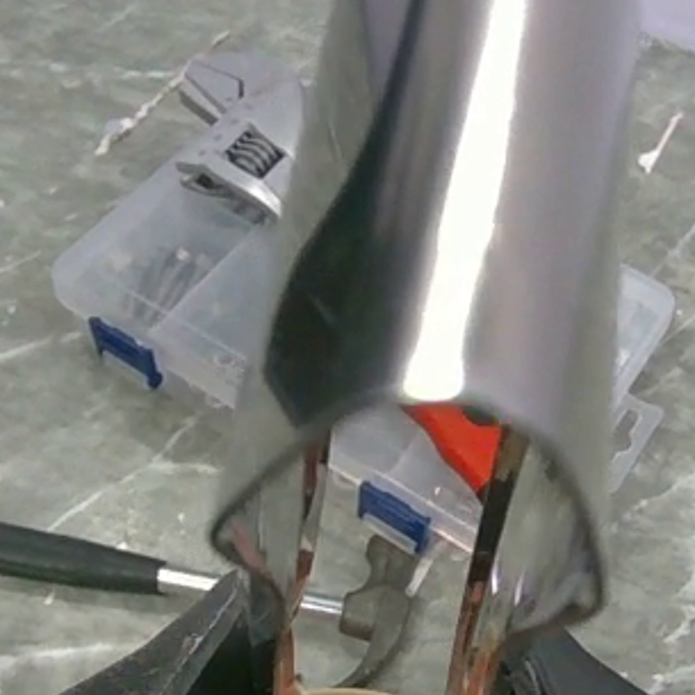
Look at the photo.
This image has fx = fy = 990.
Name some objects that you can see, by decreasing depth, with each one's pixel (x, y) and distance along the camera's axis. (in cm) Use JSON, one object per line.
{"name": "clear plastic box", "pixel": [169, 288], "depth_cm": 36.4}
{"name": "red plastic object", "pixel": [465, 445], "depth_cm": 32.1}

